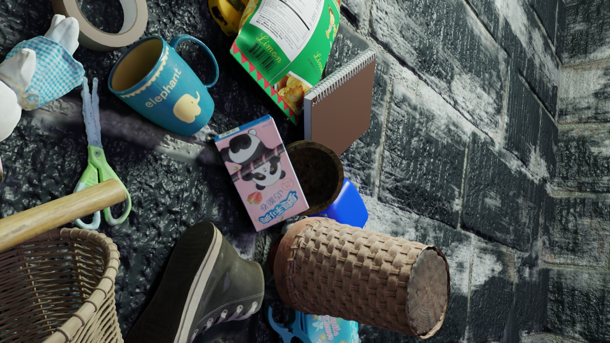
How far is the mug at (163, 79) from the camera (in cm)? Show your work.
Edge pixels: (107, 81), (217, 80)
Physical size across the view ≈ 13.0 cm
Apparent size = √((217 − 107)² + (81 − 80)²) = 110 px
Focal length ≈ 440 px
Distance = focal length × physical size ÷ apparent size = 440 × 13.0 ÷ 110 = 52.0 cm
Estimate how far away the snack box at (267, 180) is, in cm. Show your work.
Edge pixels: (240, 126), (282, 221)
Physical size across the view ≈ 15.1 cm
Apparent size = √((282 − 240)² + (221 − 126)²) = 104 px
Distance = focal length × physical size ÷ apparent size = 440 × 15.1 ÷ 104 = 63.9 cm
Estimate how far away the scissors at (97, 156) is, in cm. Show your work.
Edge pixels: (95, 77), (95, 229)
Physical size across the view ≈ 17.1 cm
Apparent size = 229 − 77 = 152 px
Distance = focal length × physical size ÷ apparent size = 440 × 17.1 ÷ 152 = 49.5 cm
